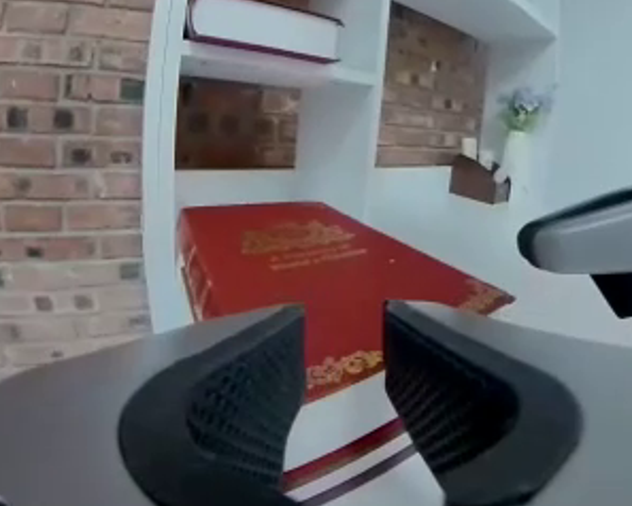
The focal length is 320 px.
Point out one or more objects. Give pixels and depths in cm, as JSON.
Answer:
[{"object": "book", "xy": [290, 251], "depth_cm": 26.1}]

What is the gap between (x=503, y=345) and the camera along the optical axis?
82mm

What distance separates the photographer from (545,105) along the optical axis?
714 millimetres

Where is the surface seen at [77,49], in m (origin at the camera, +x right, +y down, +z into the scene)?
(-0.428, -0.316, 0.417)

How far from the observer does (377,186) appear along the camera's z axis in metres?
0.772

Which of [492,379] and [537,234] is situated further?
[537,234]

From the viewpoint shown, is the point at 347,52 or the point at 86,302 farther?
the point at 86,302

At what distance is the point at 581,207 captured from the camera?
125 mm

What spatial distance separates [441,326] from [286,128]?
646mm

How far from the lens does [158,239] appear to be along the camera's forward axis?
1.087ft

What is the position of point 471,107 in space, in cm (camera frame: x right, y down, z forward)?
(54.1, -48.4, 94.6)

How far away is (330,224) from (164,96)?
21.2 centimetres

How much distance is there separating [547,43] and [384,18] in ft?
2.332

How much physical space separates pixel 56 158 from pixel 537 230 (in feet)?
2.231

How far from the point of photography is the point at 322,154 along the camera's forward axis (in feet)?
1.725

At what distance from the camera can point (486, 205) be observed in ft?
2.777

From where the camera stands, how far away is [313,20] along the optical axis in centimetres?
29.1

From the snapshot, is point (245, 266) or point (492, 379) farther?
point (245, 266)
